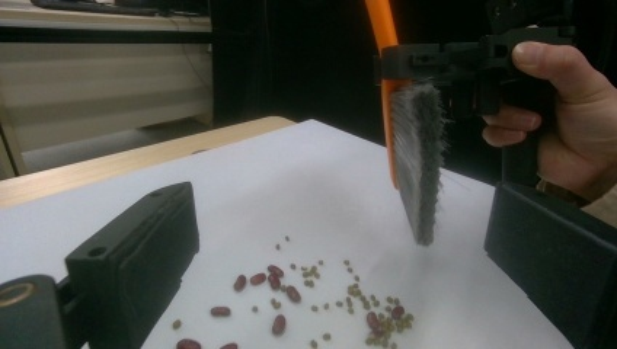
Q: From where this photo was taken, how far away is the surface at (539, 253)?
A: 7.5 cm from the camera.
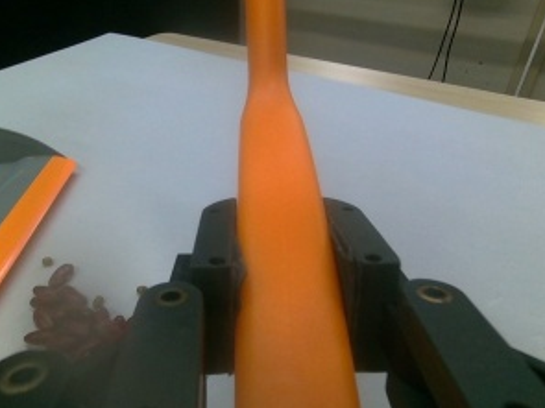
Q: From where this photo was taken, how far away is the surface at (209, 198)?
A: 25.3 cm from the camera.
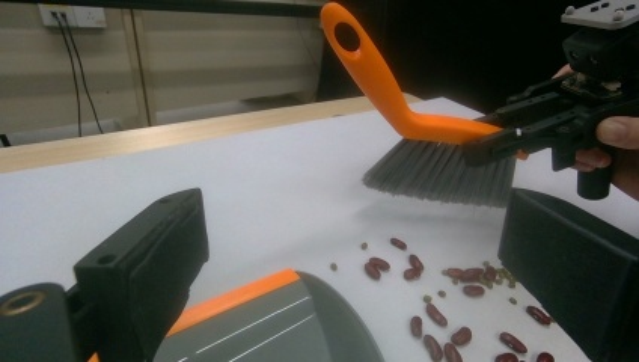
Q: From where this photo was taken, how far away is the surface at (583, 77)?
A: 25.1 cm from the camera.
